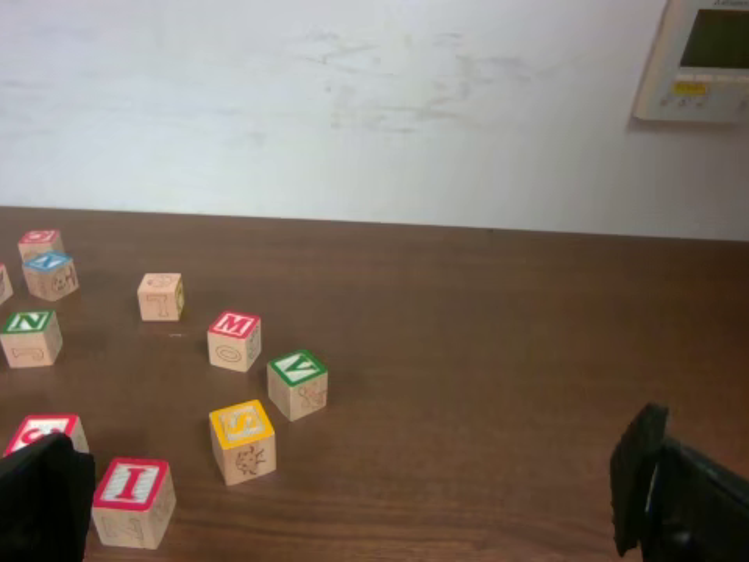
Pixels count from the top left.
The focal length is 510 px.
### Turning the image 90 degrees clockwise, in which half would the yellow-faced cube at 242,431 land, top or bottom?
Top.

### If I poke the yellow-faced cube at 242,431 on its right side, will it slide toward the centre of the photo?
No.

